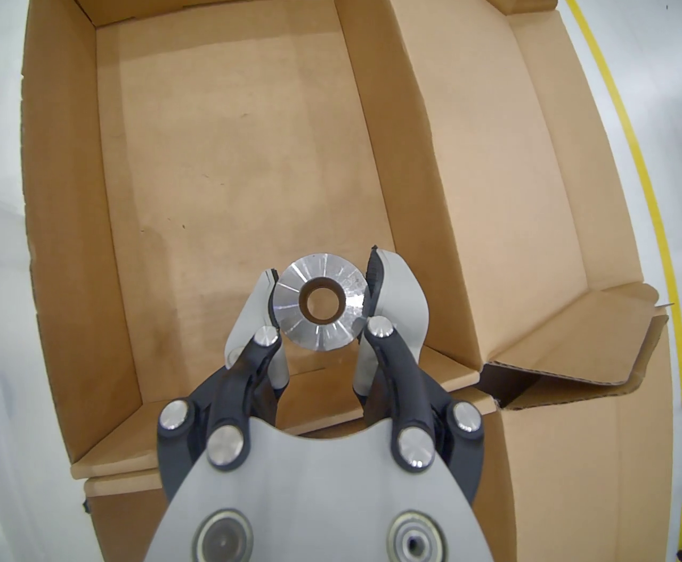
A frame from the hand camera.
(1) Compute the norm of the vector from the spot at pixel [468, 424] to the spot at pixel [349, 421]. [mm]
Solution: 72 mm
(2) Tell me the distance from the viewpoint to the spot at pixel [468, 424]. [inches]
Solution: 2.6 in
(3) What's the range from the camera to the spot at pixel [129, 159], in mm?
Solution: 181 mm
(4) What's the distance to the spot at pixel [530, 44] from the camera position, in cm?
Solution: 24.4 cm
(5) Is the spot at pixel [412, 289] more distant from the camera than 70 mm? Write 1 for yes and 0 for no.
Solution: 1
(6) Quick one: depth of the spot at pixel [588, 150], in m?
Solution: 0.239 m
